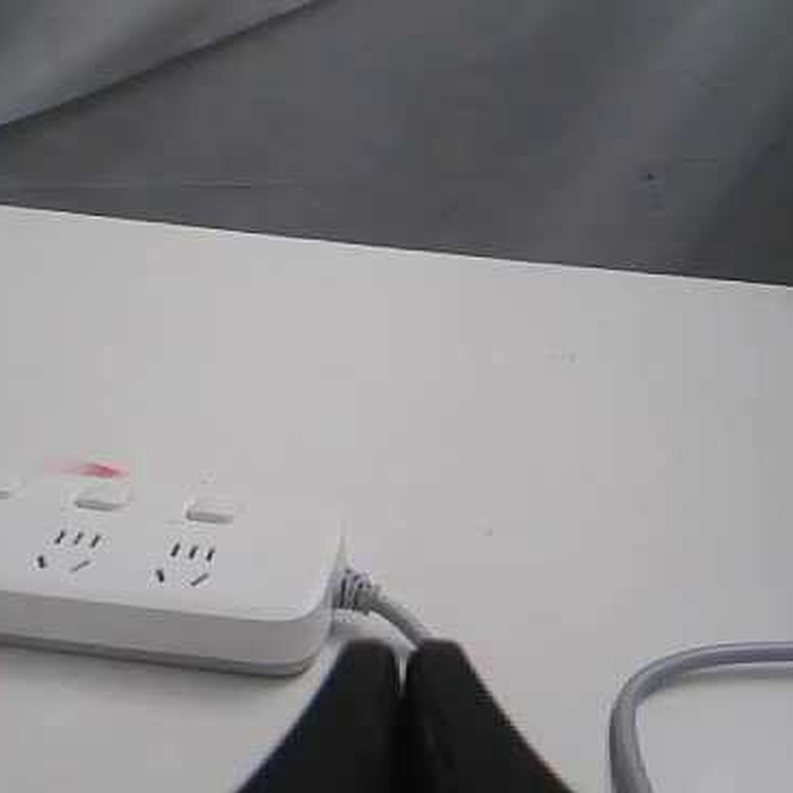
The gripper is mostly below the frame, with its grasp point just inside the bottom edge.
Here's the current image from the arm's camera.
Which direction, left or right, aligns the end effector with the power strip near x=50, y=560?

Left!

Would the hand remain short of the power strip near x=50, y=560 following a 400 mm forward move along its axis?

no

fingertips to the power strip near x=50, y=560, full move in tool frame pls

Left by 118 mm, down by 87 mm and forward by 245 mm

